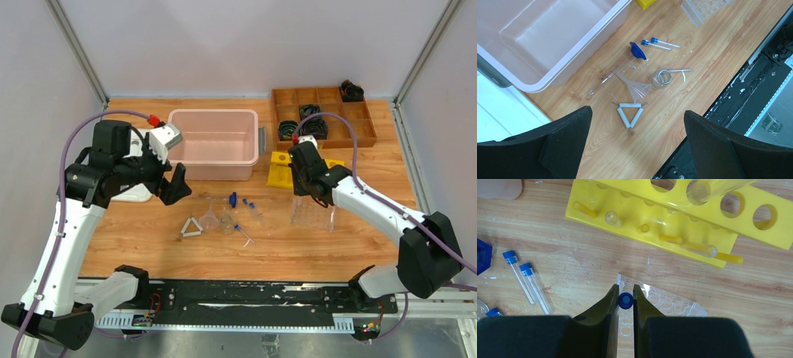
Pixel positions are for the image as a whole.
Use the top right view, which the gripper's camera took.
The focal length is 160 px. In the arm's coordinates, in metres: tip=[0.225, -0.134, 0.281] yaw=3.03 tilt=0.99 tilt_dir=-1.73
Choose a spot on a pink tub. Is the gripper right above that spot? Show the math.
Pink tub: at (585, 45)
Going straight down, the gripper lands at: (630, 109)
Offset right in the picture ≈ -0.084 m
Offset up in the picture ≈ 0.110 m
Picture right, in the arm's axes = (cos(yaw), sin(yaw)) = (cos(3.03), sin(3.03)) = (-0.994, 0.111)
Picture up, in the arm's axes = (-sin(yaw), cos(yaw)) = (-0.111, -0.994)
Move = offset right × picture right + offset up × picture up = -0.084 × (-0.994, 0.111) + 0.110 × (-0.111, -0.994) = (0.071, -0.119) m
Goal = tip + move = (0.225, -0.134) + (0.071, -0.119) = (0.296, -0.253) m
Distance to move = √(0.071² + (-0.119)²) = 0.139 m
Lined up (within 0.02 m)? 0.139 ≥ 0.02, so no
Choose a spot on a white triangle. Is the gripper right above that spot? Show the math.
White triangle: at (629, 106)
Going straight down, the gripper lands at: (630, 109)
Offset right in the picture ≈ -0.003 m
Offset up in the picture ≈ 0.010 m
Picture right, in the arm's axes = (cos(yaw), sin(yaw)) = (cos(3.03), sin(3.03)) = (-0.994, 0.111)
Picture up, in the arm's axes = (-sin(yaw), cos(yaw)) = (-0.111, -0.994)
Move = offset right × picture right + offset up × picture up = -0.003 × (-0.994, 0.111) + 0.010 × (-0.111, -0.994) = (0.002, -0.010) m
Goal = tip + move = (0.225, -0.134) + (0.002, -0.010) = (0.227, -0.144) m
Distance to move = √(0.002² + (-0.010)²) = 0.010 m
Lined up (within 0.02 m)? 0.010 < 0.02, so yes
